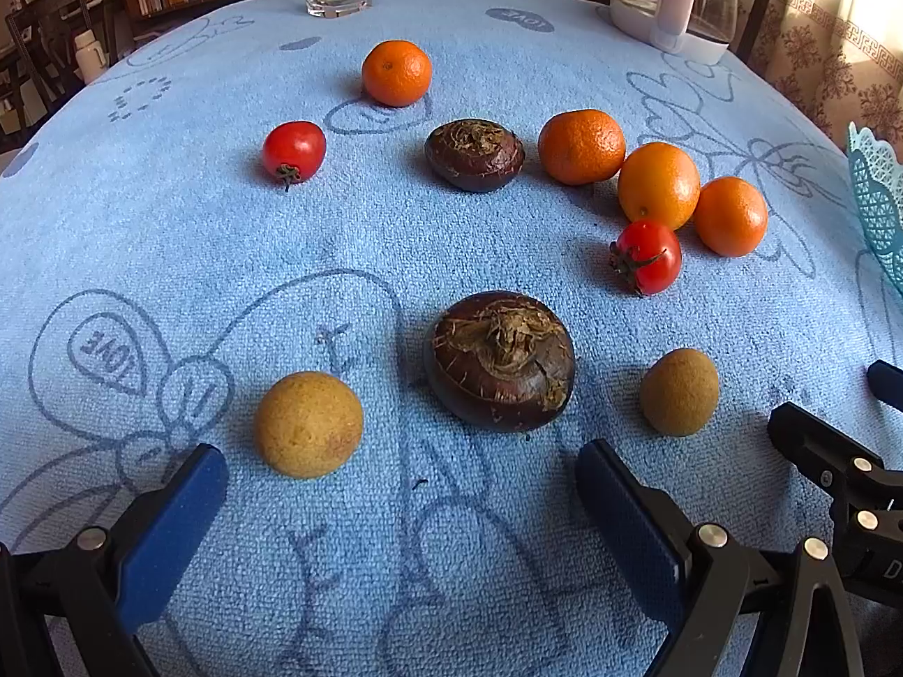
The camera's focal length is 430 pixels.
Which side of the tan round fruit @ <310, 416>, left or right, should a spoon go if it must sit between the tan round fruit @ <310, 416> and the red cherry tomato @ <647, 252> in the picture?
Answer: right
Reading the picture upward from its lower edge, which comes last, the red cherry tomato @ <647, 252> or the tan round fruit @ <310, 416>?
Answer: the red cherry tomato
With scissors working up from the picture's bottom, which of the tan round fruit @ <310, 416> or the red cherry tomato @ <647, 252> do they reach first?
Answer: the tan round fruit
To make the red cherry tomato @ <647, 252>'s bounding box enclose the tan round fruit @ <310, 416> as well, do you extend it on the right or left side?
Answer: left
